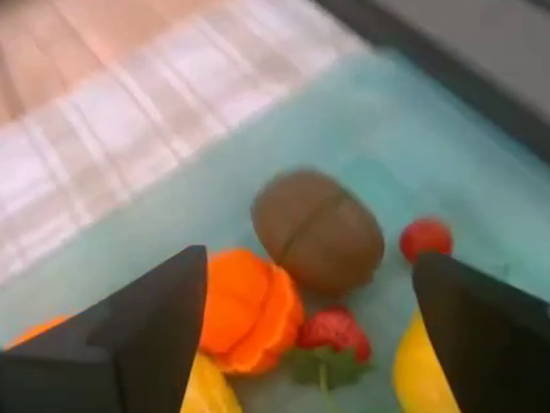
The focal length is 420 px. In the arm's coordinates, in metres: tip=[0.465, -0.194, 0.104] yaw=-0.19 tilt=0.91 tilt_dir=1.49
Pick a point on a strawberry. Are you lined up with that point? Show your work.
Strawberry: at (330, 332)
Going straight down, the gripper lands at: (324, 348)
Error right in the picture: about 0.004 m
Error up in the picture: about 0.006 m
Picture right, in the arm's axes = (cos(yaw), sin(yaw)) = (cos(-0.19), sin(-0.19)) = (0.982, -0.189)
Picture up, in the arm's axes = (-sin(yaw), cos(yaw)) = (0.189, 0.982)
Move = error right * picture right + error up * picture up = 0.004 * (0.982, -0.189) + 0.006 * (0.189, 0.982) = (0.005, 0.005) m
Goal = tip + move = (0.465, -0.194) + (0.005, 0.005) = (0.470, -0.189) m
Length of the move = sqrt(0.005^2 + 0.005^2) = 0.007 m
Lined up (within 0.02 m)? 0.007 < 0.02, so yes
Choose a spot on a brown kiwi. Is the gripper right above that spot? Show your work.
Brown kiwi: at (320, 232)
Going straight down, the gripper lands at: (324, 348)
Error right in the picture: about 0.002 m
Error up in the picture: about 0.041 m
Picture right, in the arm's axes = (cos(yaw), sin(yaw)) = (cos(-0.19), sin(-0.19)) = (0.982, -0.189)
Picture up, in the arm's axes = (-sin(yaw), cos(yaw)) = (0.189, 0.982)
Move = error right * picture right + error up * picture up = 0.002 * (0.982, -0.189) + 0.041 * (0.189, 0.982) = (0.010, 0.040) m
Goal = tip + move = (0.465, -0.194) + (0.010, 0.040) = (0.475, -0.154) m
Length of the move = sqrt(0.010^2 + 0.040^2) = 0.041 m
Lined up (within 0.02 m)? 0.041 >= 0.02, so no
